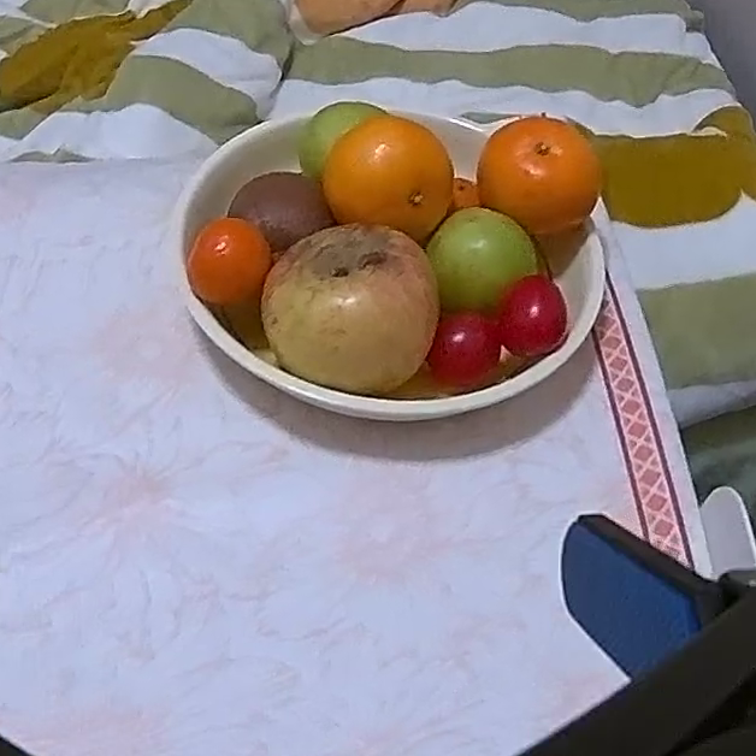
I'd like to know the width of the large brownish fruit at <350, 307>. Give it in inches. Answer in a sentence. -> Edge to edge, the large brownish fruit at <350, 307> spans 2.7 in.
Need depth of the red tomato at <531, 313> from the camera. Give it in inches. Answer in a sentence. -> The red tomato at <531, 313> appears at a camera distance of 14.4 in.
